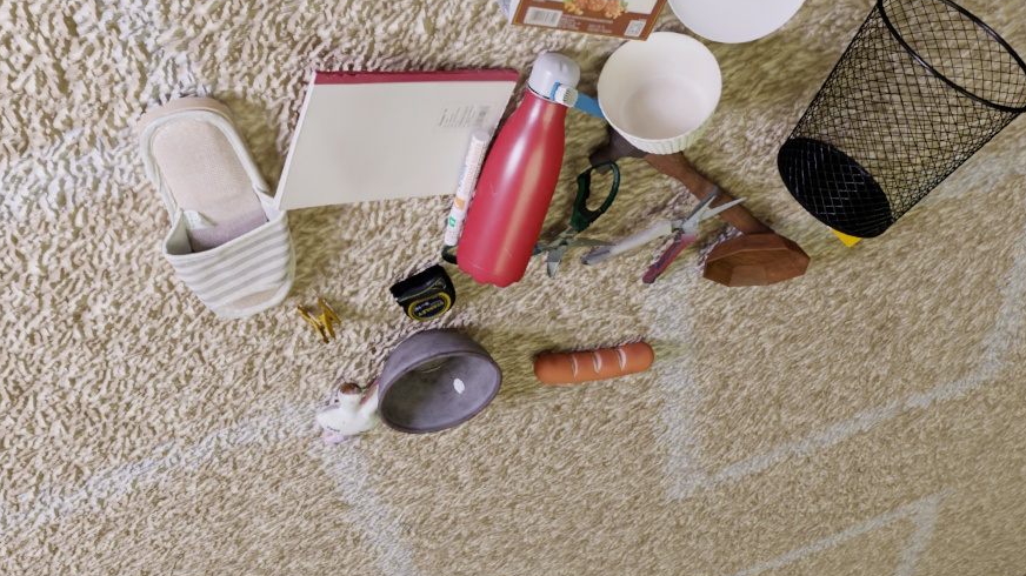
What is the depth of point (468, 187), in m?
1.052
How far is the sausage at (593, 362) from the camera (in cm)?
136.1
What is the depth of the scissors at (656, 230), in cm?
122.2
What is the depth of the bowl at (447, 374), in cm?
123.4
